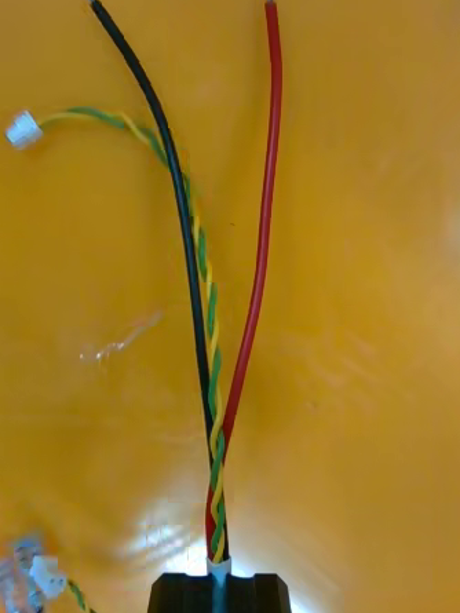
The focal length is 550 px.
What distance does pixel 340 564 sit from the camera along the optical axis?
0.14 m

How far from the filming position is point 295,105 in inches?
4.02

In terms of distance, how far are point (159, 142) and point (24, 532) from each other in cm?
10.2

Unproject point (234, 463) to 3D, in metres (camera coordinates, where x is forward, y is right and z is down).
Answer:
(0.127, 0.001, 0.037)

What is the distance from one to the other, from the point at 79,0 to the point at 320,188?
55mm

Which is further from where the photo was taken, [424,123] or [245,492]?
[245,492]

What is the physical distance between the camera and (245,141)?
0.10m

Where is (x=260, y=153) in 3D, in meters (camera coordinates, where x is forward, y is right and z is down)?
(0.105, 0.006, -0.029)

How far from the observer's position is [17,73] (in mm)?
102

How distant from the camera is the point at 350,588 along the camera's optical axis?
138 mm

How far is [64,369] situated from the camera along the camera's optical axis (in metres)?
0.12

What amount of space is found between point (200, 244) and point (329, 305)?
3.0cm

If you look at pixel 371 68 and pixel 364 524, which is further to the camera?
pixel 364 524

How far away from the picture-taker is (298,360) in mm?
118

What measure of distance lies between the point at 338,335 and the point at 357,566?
64mm

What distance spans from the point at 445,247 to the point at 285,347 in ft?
0.12

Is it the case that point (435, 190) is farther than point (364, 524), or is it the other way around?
point (364, 524)

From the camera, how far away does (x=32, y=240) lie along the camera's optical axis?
0.11 m

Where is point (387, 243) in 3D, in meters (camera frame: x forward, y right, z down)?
(0.109, 0.031, -0.013)

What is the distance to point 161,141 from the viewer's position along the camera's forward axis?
0.10 metres

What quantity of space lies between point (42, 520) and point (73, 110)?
98 mm
